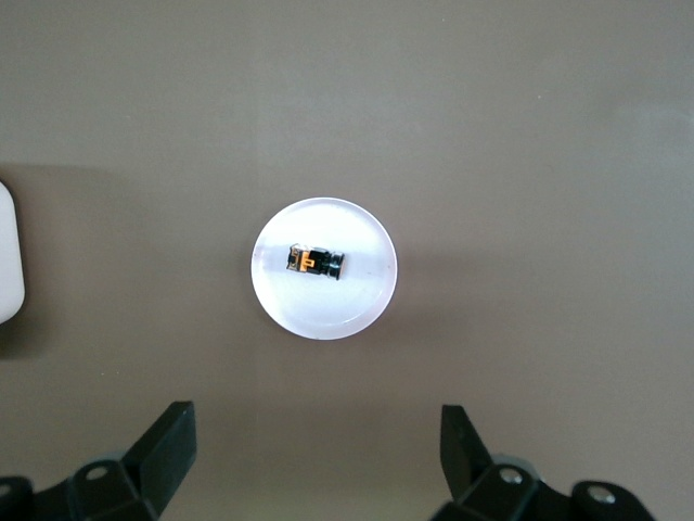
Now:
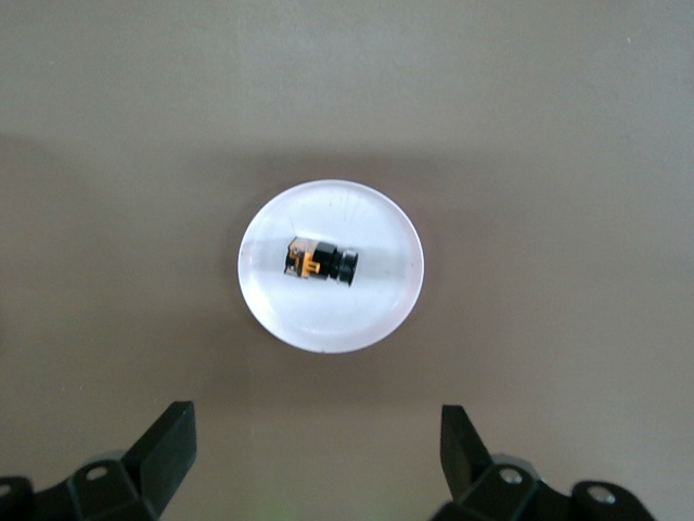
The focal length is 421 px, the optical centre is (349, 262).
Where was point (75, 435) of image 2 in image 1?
[108, 417]
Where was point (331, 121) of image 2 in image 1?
[324, 155]
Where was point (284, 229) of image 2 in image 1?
[288, 236]
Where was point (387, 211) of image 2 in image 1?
[367, 222]
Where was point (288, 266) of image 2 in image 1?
[290, 263]
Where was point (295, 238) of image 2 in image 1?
[296, 243]
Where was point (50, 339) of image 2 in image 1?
[99, 328]
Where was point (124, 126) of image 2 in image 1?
[173, 160]
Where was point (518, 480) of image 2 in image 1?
on the gripper
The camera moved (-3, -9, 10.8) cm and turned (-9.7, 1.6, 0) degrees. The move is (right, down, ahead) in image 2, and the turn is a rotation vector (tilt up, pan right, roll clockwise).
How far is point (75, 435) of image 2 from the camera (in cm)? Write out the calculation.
Match in image 1: (108, 417)
Lens distortion: small
With the camera's turn undone = (108, 417) rotated by (9.7, -1.6, 0) degrees = (104, 342)
Disparity in y = 342 − 435 = -93 px
Pixels from centre = 342 − 262 = 80 px
Depth = (focal length × move down − pixels from centre × move ahead) / disparity = (421 × (-9) − 80 × 10.8) / (-93) = (-3789 − 864) / (-93) = -4653 / (-93) = 50.0 cm
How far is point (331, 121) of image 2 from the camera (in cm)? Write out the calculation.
Match in image 1: (324, 155)
Lens distortion: small
With the camera's turn undone = (324, 155) rotated by (9.7, -1.6, 0) degrees = (310, 75)
Disparity in y = 75 − 121 = -46 px
Pixels from centre = 75 − 262 = -187 px
Depth = (focal length × move down − pixels from centre × move ahead) / disparity = (421 × (-9) − (-187) × 10.8) / (-46) = (-3789 − (-2019.6)) / (-46) = -1769.4 / (-46) = 38.5 cm
